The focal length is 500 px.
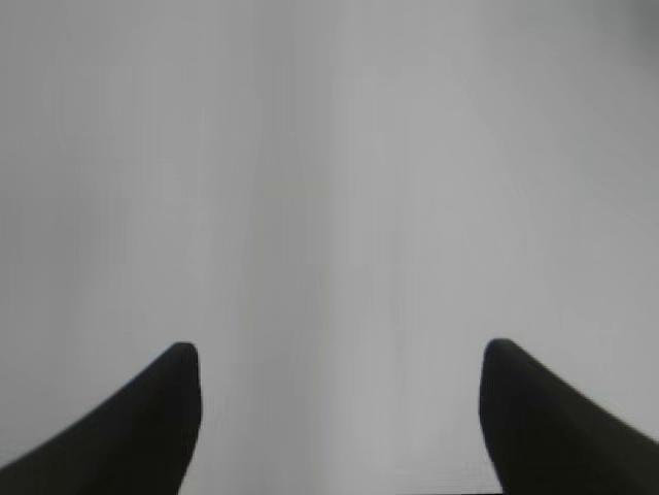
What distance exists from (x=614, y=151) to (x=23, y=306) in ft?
1.402

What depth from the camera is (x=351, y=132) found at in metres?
0.364

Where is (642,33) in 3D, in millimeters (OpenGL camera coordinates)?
(221, 139, -360)

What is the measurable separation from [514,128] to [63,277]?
13.24 inches

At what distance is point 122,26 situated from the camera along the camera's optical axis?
0.381 meters

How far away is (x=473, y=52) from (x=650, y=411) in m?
0.270

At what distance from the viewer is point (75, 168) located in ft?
1.221

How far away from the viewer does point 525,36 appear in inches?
14.34

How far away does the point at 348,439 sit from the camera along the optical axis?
34.0 cm

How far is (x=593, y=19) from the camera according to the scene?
0.363 m

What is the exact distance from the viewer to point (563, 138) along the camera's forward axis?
35.6 centimetres

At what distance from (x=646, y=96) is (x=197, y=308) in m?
0.346

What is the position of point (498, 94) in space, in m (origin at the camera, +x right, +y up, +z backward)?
(0.120, 0.096, -0.361)

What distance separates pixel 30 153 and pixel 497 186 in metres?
0.338

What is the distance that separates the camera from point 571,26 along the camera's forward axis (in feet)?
1.192

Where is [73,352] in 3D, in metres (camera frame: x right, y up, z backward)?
(-0.178, -0.085, -0.356)

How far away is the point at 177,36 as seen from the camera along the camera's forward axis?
37.8 centimetres

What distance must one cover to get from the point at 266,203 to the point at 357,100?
0.100 meters
